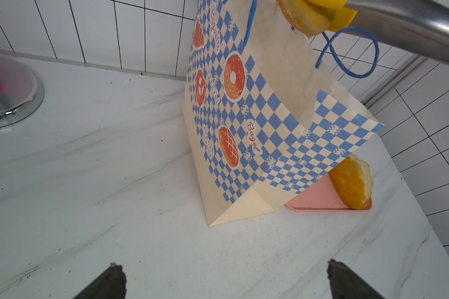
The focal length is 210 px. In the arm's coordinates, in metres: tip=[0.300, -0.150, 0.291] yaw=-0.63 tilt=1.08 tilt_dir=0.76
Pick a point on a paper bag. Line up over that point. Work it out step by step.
Paper bag: at (275, 121)
Going straight down, the gripper lands at: (160, 290)
Offset right in the image ≈ 0.053 m
Offset up in the image ≈ 0.108 m
Image right, in the arm's axes = (cos(yaw), sin(yaw)) = (cos(-0.63), sin(-0.63)) = (0.808, -0.589)
Image up, in the arm's axes = (-sin(yaw), cos(yaw)) = (0.589, 0.808)
Move = offset right × image right + offset up × image up = 0.053 × (0.808, -0.589) + 0.108 × (0.589, 0.808) = (0.106, 0.056) m
Target = tip + move = (0.300, -0.150) + (0.106, 0.056) = (0.406, -0.094) m
Length of the move = √(0.106² + 0.056²) = 0.120 m
Already lined up (within 0.02 m)? 0.120 ≥ 0.02, so no
